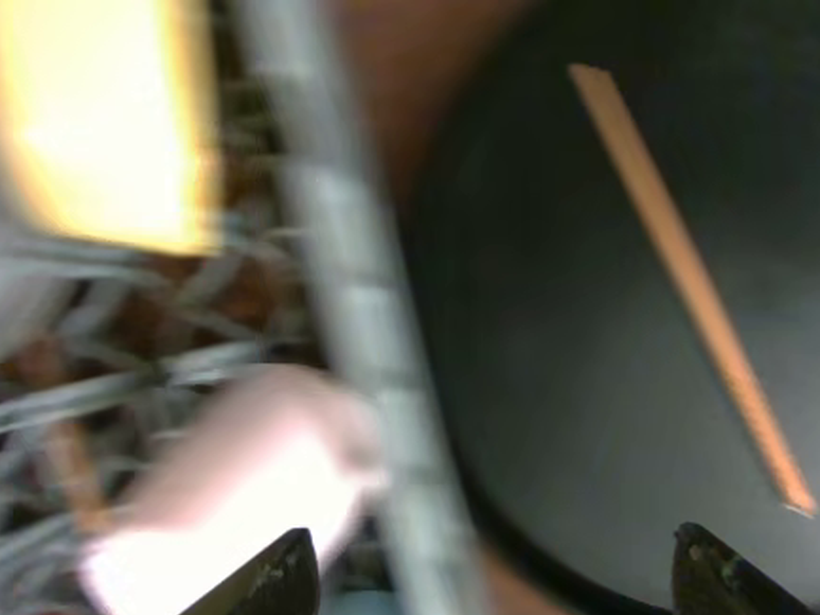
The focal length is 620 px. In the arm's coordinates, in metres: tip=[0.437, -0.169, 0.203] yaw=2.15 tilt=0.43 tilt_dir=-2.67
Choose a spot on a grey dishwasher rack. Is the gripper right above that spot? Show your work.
Grey dishwasher rack: at (356, 381)
Spot straight below the gripper: (475, 399)
Error right in the picture ≈ -0.046 m
Error up in the picture ≈ 0.015 m
Picture right, in the arm's axes = (cos(yaw), sin(yaw)) = (cos(2.15), sin(2.15)) = (-0.547, 0.837)
Picture up, in the arm's axes = (-sin(yaw), cos(yaw)) = (-0.837, -0.547)
Move = error right × picture right + error up × picture up = -0.046 × (-0.547, 0.837) + 0.015 × (-0.837, -0.547) = (0.013, -0.047) m
Goal = tip + move = (0.437, -0.169) + (0.013, -0.047) = (0.450, -0.216) m
Length of the move = √(0.013² + (-0.047)²) = 0.049 m
Lined up (within 0.02 m)? 0.049 ≥ 0.02, so no
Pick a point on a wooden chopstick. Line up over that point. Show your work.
Wooden chopstick: at (688, 284)
Spot straight below the gripper: (475, 399)
Error right in the picture ≈ 0.104 m
Error up in the picture ≈ 0.057 m
Picture right, in the arm's axes = (cos(yaw), sin(yaw)) = (cos(2.15), sin(2.15)) = (-0.547, 0.837)
Picture up, in the arm's axes = (-sin(yaw), cos(yaw)) = (-0.837, -0.547)
Move = error right × picture right + error up × picture up = 0.104 × (-0.547, 0.837) + 0.057 × (-0.837, -0.547) = (-0.105, 0.056) m
Goal = tip + move = (0.437, -0.169) + (-0.105, 0.056) = (0.332, -0.113) m
Length of the move = √((-0.105)² + 0.056²) = 0.119 m
Already lined up (within 0.02 m)? 0.119 ≥ 0.02, so no
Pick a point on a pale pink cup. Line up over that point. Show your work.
Pale pink cup: at (235, 494)
Spot straight below the gripper: (475, 399)
Error right in the picture ≈ -0.078 m
Error up in the picture ≈ -0.018 m
Picture right, in the arm's axes = (cos(yaw), sin(yaw)) = (cos(2.15), sin(2.15)) = (-0.547, 0.837)
Picture up, in the arm's axes = (-sin(yaw), cos(yaw)) = (-0.837, -0.547)
Move = error right × picture right + error up × picture up = -0.078 × (-0.547, 0.837) + (-0.018) × (-0.837, -0.547) = (0.058, -0.055) m
Goal = tip + move = (0.437, -0.169) + (0.058, -0.055) = (0.495, -0.224) m
Length of the move = √(0.058² + (-0.055)²) = 0.080 m
Already lined up (within 0.02 m)? 0.080 ≥ 0.02, so no
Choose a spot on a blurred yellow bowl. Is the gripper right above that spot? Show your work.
Blurred yellow bowl: at (84, 122)
Spot straight below the gripper: (475, 399)
Error right in the picture ≈ -0.109 m
Error up in the picture ≈ 0.091 m
Picture right, in the arm's axes = (cos(yaw), sin(yaw)) = (cos(2.15), sin(2.15)) = (-0.547, 0.837)
Picture up, in the arm's axes = (-sin(yaw), cos(yaw)) = (-0.837, -0.547)
Move = error right × picture right + error up × picture up = -0.109 × (-0.547, 0.837) + 0.091 × (-0.837, -0.547) = (-0.017, -0.141) m
Goal = tip + move = (0.437, -0.169) + (-0.017, -0.141) = (0.420, -0.310) m
Length of the move = √((-0.017)² + (-0.141)²) = 0.142 m
Lined up (within 0.02 m)? 0.142 ≥ 0.02, so no
